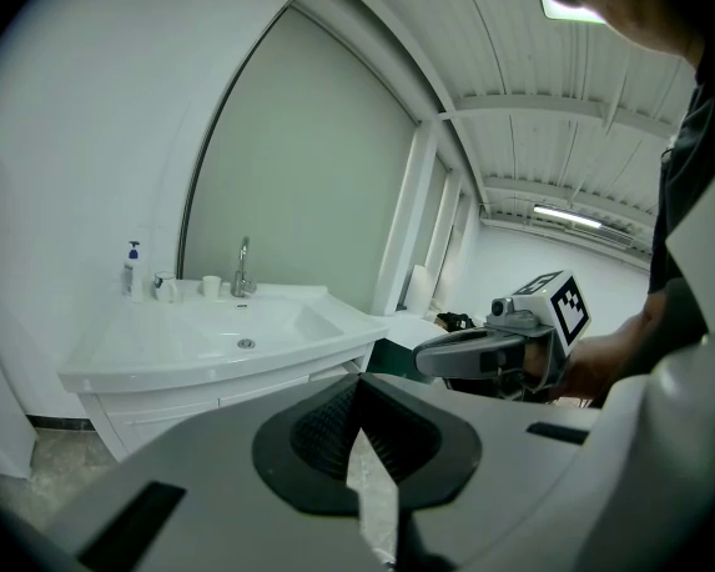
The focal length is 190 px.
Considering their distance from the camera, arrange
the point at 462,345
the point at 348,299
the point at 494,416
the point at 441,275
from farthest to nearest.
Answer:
the point at 441,275, the point at 348,299, the point at 462,345, the point at 494,416

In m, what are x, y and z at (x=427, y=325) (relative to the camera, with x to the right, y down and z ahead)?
(0.728, 0.414, 1.888)

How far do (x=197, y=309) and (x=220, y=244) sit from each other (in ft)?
1.208

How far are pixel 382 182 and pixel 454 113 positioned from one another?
1.158m

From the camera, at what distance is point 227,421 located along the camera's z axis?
0.182 ft

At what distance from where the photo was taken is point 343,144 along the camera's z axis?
109.8 centimetres

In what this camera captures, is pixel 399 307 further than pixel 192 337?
Yes

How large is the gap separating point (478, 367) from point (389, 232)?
5.765 ft

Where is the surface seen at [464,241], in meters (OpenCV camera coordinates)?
(1.962, -0.797, 3.118)

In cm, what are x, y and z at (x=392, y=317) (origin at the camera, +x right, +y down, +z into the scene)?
(35.8, 32.8, 190.3)

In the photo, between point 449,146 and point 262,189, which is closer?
point 262,189

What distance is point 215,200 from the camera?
0.706 meters

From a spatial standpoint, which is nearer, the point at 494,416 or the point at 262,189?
the point at 494,416

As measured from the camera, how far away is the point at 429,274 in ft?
8.438

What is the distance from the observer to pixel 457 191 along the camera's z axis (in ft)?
7.645

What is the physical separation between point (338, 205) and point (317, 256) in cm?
39.2

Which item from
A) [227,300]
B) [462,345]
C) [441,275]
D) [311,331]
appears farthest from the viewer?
[441,275]

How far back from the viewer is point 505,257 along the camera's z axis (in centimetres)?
360.2

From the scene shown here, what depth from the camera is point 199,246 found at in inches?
28.20

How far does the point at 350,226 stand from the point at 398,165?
0.848 metres

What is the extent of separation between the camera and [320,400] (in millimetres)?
81

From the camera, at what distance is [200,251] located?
0.727 metres

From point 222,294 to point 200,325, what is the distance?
0.530 ft
